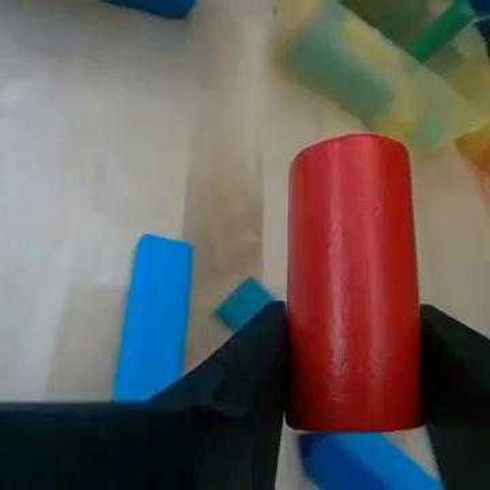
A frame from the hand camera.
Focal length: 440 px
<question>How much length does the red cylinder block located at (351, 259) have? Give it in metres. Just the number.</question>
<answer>0.060</answer>
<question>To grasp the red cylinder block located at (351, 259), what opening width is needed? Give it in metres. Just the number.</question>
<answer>0.027</answer>
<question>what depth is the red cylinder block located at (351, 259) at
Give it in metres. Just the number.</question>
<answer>0.088</answer>
